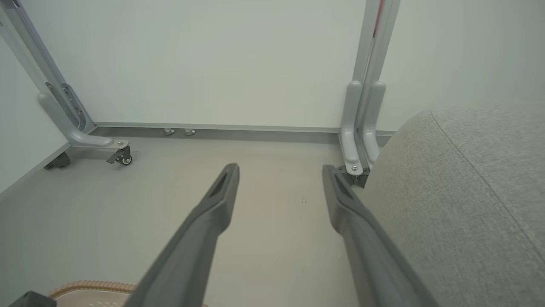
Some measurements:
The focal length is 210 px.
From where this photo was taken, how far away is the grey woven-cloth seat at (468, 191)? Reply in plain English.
The grey woven-cloth seat at (468, 191) appears at a camera distance of 18.0 cm.
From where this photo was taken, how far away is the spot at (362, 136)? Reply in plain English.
The spot at (362, 136) appears at a camera distance of 64.4 cm.
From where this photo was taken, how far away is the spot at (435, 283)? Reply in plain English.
The spot at (435, 283) appears at a camera distance of 17.4 cm.
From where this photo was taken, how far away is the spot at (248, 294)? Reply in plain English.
The spot at (248, 294) appears at a camera distance of 40.4 cm.
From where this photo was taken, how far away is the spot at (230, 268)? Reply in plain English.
The spot at (230, 268) appears at a camera distance of 44.3 cm.
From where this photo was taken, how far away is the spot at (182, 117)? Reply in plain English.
The spot at (182, 117) appears at a camera distance of 73.7 cm.
